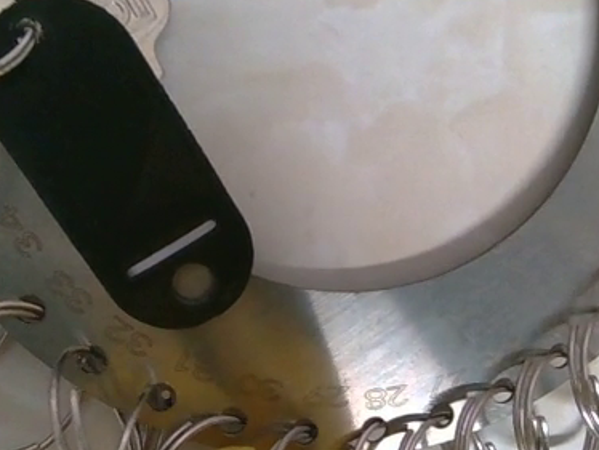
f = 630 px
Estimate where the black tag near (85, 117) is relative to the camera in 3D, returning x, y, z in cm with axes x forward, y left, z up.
(8.3, 2.6, 1.8)

